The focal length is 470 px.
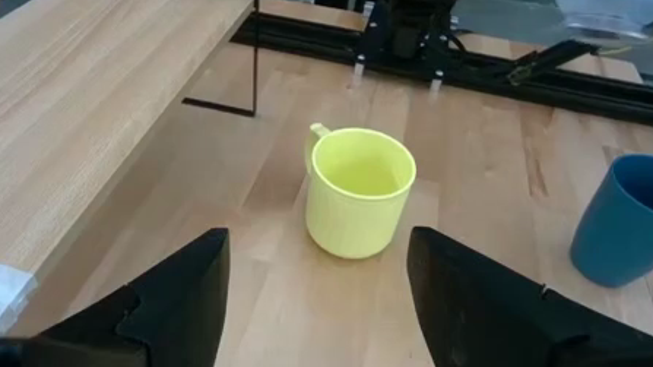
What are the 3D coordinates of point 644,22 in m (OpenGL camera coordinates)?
(0.200, 0.102, -0.315)

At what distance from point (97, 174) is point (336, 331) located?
220mm

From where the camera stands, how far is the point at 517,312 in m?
0.07

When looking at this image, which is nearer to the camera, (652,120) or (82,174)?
(82,174)

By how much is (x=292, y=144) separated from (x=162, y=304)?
490mm

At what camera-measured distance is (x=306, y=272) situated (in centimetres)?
42.0

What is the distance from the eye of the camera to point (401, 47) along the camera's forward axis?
0.66 meters

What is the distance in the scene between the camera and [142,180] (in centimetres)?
48.2

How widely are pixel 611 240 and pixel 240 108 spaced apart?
0.42 m

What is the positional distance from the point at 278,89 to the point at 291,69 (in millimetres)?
59

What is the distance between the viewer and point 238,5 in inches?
18.66

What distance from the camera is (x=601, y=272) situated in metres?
0.45

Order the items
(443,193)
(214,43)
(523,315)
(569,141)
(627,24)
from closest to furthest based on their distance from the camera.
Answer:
(523,315) → (627,24) → (214,43) → (443,193) → (569,141)

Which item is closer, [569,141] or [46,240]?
[46,240]

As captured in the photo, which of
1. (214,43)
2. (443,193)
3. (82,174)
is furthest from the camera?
(443,193)

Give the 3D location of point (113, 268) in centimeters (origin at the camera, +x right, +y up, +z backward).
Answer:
(-18.5, -7.4, -39.4)

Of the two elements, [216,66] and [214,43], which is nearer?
[214,43]

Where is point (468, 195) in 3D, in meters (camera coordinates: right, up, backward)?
(0.150, -0.012, -0.525)

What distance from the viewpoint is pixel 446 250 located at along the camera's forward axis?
3.56 inches

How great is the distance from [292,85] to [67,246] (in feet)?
1.49

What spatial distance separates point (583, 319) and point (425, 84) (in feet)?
2.14

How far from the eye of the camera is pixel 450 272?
8.4 cm

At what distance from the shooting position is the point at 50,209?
0.819 ft
